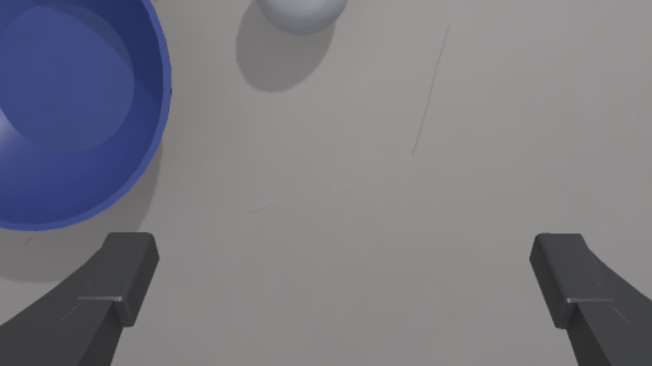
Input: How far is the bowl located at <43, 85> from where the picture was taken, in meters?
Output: I'd say 0.256 m.
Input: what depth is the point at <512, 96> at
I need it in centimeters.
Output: Somewhere near 24.0 cm.
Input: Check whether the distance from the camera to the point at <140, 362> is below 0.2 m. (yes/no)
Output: no
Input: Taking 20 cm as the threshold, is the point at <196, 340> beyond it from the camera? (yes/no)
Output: yes
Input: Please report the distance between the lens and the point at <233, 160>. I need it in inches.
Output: About 10.1 in from the camera.
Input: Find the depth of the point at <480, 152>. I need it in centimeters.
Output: 24.5 cm or so.
